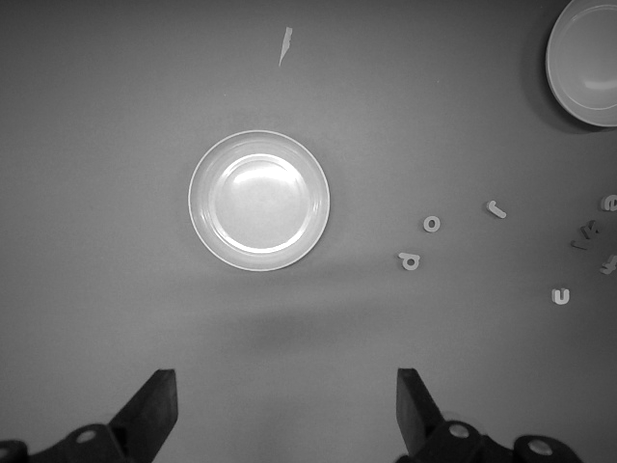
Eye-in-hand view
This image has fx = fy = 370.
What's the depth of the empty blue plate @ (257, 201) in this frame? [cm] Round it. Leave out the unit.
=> 54
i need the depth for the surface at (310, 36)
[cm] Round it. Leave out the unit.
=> 52
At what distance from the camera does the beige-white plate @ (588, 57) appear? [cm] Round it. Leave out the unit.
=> 54
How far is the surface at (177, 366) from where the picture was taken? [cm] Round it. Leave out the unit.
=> 57
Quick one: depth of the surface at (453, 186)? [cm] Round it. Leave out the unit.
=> 56
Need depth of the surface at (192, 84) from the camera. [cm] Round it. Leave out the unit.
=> 53
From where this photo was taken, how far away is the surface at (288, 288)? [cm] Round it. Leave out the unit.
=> 56
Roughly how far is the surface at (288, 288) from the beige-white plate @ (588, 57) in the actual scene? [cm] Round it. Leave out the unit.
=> 55
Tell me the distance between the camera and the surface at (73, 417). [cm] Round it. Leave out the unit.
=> 57
